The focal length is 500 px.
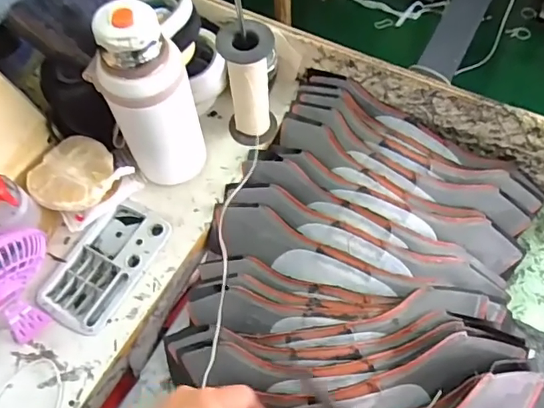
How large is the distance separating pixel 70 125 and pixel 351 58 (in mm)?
326

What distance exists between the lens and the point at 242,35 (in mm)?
506

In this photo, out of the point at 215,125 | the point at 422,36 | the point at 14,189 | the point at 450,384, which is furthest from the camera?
the point at 422,36

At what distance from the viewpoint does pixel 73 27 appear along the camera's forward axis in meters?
0.460

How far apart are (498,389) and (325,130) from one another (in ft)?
1.120

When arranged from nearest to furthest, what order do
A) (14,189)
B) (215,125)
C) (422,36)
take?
(14,189)
(215,125)
(422,36)

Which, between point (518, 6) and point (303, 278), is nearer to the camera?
point (303, 278)

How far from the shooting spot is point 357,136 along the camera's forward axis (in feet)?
1.955

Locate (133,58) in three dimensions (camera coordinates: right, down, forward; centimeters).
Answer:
(-12.4, -13.0, 44.4)

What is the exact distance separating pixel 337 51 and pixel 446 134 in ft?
0.544

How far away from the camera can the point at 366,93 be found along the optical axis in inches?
24.15

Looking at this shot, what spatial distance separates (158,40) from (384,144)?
275 millimetres

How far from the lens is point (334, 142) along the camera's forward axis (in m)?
0.606

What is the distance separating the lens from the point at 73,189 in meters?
0.528

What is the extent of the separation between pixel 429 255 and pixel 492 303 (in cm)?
7.6

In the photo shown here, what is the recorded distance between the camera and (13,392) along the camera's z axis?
48.1 cm

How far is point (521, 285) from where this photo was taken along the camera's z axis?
546mm

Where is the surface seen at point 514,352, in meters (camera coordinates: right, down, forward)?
(0.208, 0.127, 0.427)

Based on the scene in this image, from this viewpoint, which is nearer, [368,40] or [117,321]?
[117,321]

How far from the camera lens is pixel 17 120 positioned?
0.503 metres

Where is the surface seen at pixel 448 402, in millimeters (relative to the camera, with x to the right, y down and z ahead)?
(147, 165, 414)

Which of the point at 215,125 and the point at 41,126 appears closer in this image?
the point at 41,126

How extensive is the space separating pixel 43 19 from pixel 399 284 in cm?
41.7
